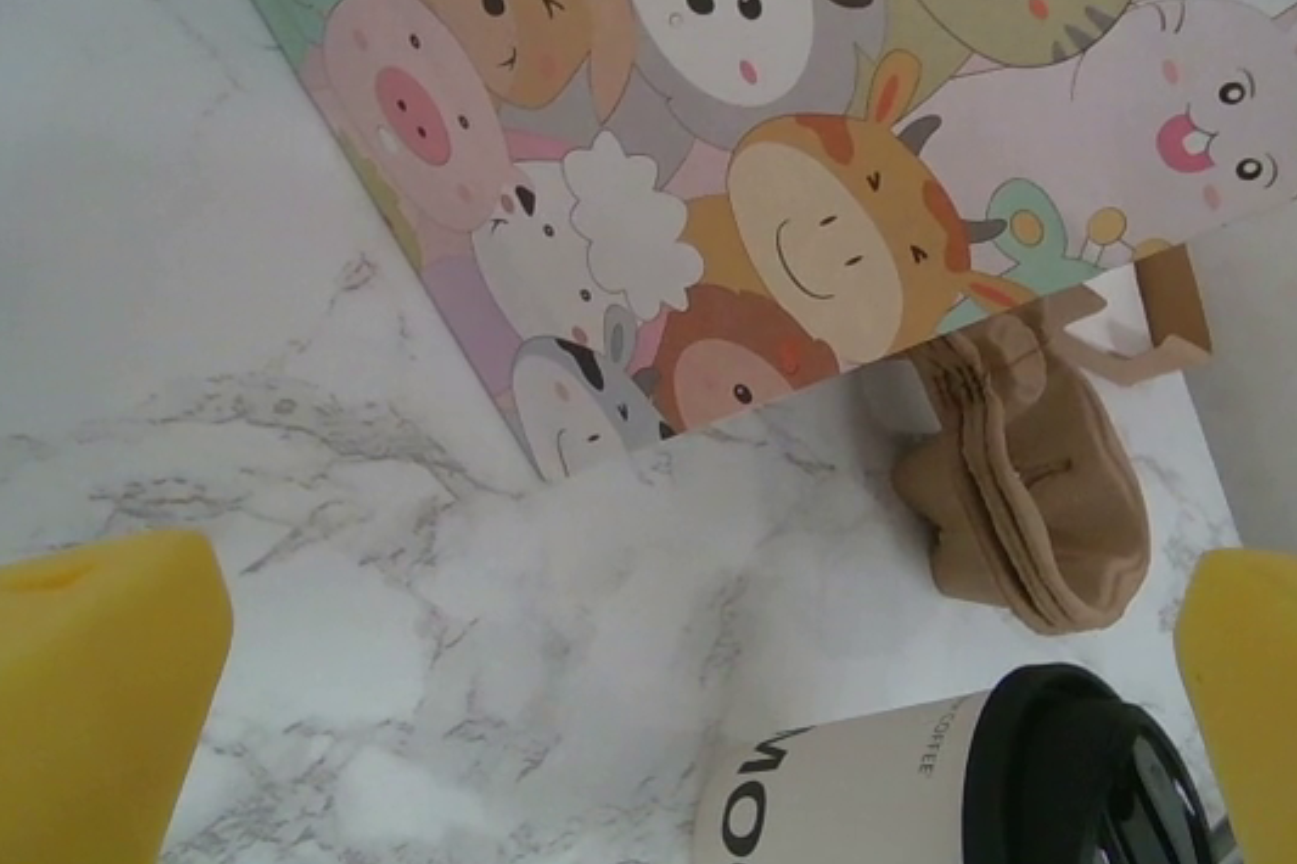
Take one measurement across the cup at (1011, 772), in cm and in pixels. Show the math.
Actual span ≈ 13.1 cm
Endpoints: (714, 772), (1186, 772)
Span in the image = 1186 - 714 = 472 px
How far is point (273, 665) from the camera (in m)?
0.217
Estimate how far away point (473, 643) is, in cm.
25.2
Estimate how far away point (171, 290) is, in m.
0.230
